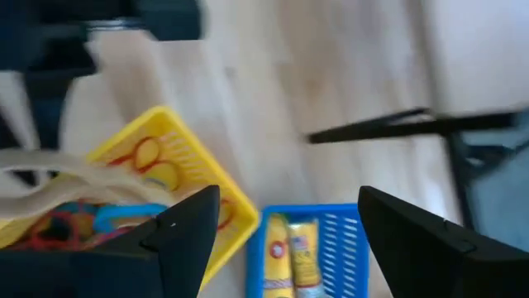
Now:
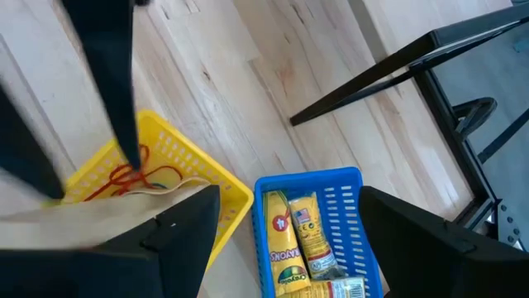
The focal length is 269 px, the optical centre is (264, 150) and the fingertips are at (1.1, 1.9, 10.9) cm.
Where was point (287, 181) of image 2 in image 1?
[293, 211]
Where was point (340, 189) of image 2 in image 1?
[343, 220]
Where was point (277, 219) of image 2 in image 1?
[275, 245]
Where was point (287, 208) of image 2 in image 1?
[287, 234]
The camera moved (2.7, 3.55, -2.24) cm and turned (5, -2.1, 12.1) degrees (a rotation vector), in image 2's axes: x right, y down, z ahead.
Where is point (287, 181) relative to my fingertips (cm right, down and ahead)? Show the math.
Same point in image 1: (293, 211)
Lens distortion: small
Without the rotation = (293, 211) rotated by (-5, 2.1, -12.1) degrees = (319, 228)
Parallax in y = 228 - 181 = 47 px
Pixels from centre = 228 - 150 = 78 px
Depth = (focal length * move down - pixels from centre * move ahead) / parallax = (269 * 3.55 - 78 * (-2.24)) / 47 = (954.95 - (-174.72)) / 47 = 1129.67 / 47 = 24.0 cm
Right of the camera = (x - centre x) * depth / focal length = (287 - 264) * 24.0 / 269 = 2.1 cm
Down from the camera = (y - centre y) * depth / focal length = (181 - 150) * 24.0 / 269 = 2.8 cm
From the fingertips = (right, down, depth) - fingertips = (2.1, 2.8, 24.0) - (1.1, 1.9, 10.9) = (1.0, 0.9, 13.1) cm
Between the fingers? no
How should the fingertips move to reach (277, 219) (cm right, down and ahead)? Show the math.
Same point in image 1: (275, 245)
Lens distortion: small
Without the rotation = (275, 245) rotated by (-5, 2.1, -12.1) degrees = (308, 267)
Parallax in y = 267 - 219 = 48 px
Pixels from centre = 267 - 150 = 117 px
Depth = (focal length * move down - pixels from centre * move ahead) / parallax = (269 * 3.55 - 117 * (-2.24)) / 48 = (954.95 - (-262.08)) / 48 = 1217.03 / 48 = 25.4 cm
Right of the camera = (x - centre x) * depth / focal length = (277 - 264) * 25.4 / 269 = 1.2 cm
Down from the camera = (y - centre y) * depth / focal length = (219 - 150) * 25.4 / 269 = 6.5 cm
From the fingertips = (right, down, depth) - fingertips = (1.2, 6.5, 25.4) - (1.1, 1.9, 10.9) = (0.1, 4.6, 14.5) cm
Between the fingers? no
